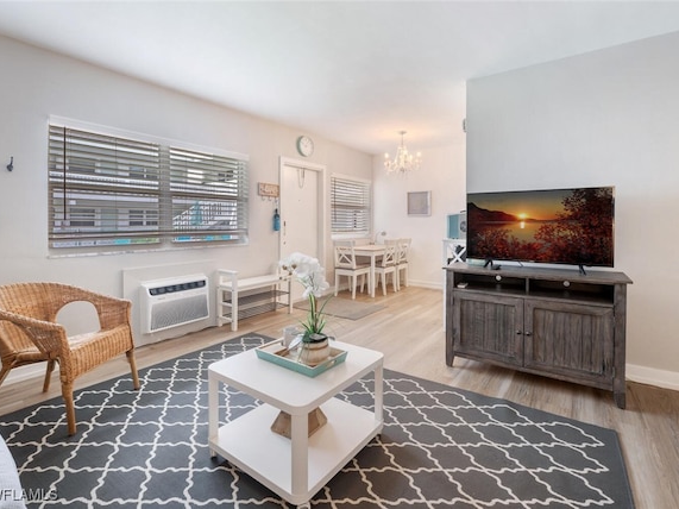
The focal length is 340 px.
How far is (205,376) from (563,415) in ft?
8.11

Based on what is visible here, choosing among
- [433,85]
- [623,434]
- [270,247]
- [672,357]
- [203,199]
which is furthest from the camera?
[270,247]

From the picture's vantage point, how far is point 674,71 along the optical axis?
2257 mm

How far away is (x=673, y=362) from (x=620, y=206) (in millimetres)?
1181

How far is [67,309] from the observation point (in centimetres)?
283

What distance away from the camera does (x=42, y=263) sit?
2.72 m

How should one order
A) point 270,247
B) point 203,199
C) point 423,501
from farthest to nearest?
point 270,247, point 203,199, point 423,501

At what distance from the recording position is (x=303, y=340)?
1.66 m

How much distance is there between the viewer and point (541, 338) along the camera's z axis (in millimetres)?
2290

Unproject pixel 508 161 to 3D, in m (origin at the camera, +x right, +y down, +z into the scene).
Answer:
(1.49, -0.82, 2.90)

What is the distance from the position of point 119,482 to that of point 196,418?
524mm

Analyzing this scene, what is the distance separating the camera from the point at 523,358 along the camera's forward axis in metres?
2.36

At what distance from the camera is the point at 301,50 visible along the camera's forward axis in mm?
2595

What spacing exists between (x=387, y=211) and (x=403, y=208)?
341 mm

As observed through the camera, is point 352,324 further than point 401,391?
Yes

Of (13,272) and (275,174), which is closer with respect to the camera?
(13,272)

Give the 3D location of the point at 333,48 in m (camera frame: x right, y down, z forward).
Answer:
(-0.04, -1.55, 2.55)

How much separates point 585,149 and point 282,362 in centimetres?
275

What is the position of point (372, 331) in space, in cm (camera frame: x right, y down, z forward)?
(37, 83, 364)

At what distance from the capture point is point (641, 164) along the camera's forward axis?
7.81ft

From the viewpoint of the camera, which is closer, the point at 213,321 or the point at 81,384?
the point at 81,384

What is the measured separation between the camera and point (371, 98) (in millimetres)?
3544

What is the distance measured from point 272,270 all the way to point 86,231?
206 centimetres
